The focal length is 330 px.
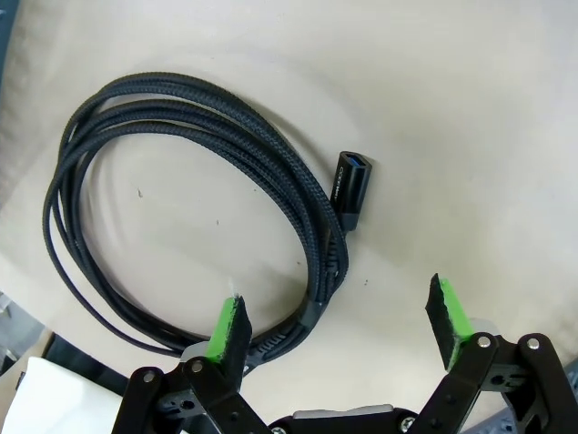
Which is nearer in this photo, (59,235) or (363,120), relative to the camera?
(363,120)

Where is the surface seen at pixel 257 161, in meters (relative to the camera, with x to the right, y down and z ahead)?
(-0.013, -0.023, 0.133)

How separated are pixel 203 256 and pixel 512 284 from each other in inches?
6.95

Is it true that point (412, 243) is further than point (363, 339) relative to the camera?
No

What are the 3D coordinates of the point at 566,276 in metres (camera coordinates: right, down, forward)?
(0.173, 0.036, 0.151)

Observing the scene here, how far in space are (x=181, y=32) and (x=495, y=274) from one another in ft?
0.643

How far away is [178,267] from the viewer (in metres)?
0.179

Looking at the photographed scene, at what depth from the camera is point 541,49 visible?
0.323ft

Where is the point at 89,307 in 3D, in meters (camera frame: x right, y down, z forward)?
(-0.123, 0.056, 0.173)

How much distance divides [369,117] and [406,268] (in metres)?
0.080

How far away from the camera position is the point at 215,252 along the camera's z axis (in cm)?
17.0

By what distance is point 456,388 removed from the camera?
7.1cm

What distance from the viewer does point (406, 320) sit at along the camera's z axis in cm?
17.9

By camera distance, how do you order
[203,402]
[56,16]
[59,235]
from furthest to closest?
[59,235] → [56,16] → [203,402]

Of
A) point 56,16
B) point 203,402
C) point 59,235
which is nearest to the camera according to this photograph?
point 203,402

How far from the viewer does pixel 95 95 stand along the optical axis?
12.9 centimetres

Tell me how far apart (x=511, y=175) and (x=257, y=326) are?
0.539 ft

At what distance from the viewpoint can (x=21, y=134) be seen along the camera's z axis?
14.8 centimetres

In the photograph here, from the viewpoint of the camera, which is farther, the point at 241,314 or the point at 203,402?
the point at 241,314

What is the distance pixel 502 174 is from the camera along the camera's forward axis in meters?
0.130

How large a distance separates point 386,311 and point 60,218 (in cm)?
19.7

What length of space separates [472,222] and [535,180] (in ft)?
0.130

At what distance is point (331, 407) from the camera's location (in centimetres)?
23.8
